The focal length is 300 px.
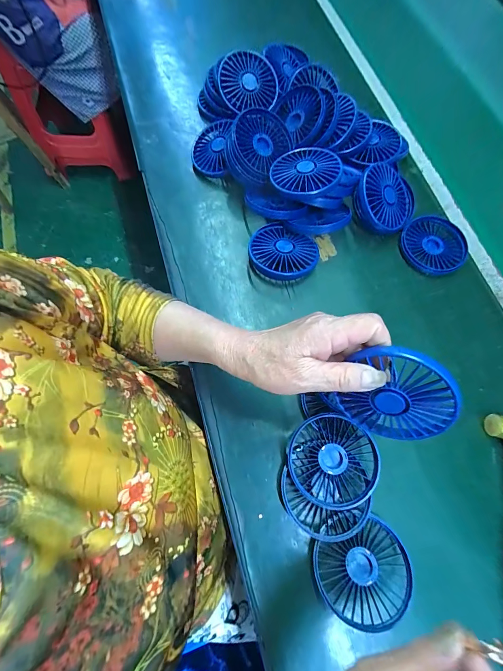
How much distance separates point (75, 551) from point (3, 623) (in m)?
0.04

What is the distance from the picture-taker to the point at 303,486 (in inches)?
12.00

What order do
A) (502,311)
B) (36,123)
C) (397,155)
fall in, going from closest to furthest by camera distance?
(502,311) < (397,155) < (36,123)

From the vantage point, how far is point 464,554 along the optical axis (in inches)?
11.73

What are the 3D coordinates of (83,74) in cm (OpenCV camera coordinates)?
(-48.8, -75.9, 87.2)

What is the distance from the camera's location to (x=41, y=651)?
14.5 cm

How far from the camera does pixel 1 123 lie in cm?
88.8

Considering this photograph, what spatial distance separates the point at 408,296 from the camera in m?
0.39

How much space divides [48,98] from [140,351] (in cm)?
129.1

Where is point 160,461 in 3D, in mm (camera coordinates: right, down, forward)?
(-71, 99, 235)

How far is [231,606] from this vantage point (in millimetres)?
430

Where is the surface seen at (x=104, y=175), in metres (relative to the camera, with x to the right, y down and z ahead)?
(-0.591, -0.643, 1.203)

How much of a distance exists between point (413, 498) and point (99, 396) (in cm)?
33.1

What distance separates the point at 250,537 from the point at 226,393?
144mm

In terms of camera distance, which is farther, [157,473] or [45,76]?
[45,76]

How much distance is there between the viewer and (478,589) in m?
0.29

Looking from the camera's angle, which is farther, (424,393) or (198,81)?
(198,81)

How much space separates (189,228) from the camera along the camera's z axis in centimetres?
41.3

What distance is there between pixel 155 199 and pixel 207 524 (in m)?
0.42

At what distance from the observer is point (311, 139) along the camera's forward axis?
416 millimetres

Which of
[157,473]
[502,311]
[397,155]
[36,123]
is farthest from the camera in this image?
[36,123]

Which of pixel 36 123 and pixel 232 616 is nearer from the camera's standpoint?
pixel 232 616

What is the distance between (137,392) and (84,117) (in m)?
1.17
